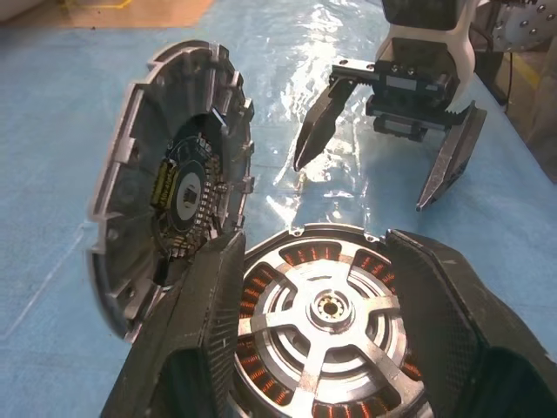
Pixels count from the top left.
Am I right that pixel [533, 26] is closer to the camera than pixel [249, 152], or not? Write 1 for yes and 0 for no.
0
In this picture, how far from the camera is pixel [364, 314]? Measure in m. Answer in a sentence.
It's roughly 0.13 metres from the lens.
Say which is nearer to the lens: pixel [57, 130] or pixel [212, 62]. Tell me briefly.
pixel [212, 62]
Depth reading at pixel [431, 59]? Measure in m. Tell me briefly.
About 0.20 metres.
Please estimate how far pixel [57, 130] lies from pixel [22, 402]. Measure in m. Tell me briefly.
Roughly 0.24 metres.
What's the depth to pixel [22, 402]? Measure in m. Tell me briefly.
Around 0.14 metres.
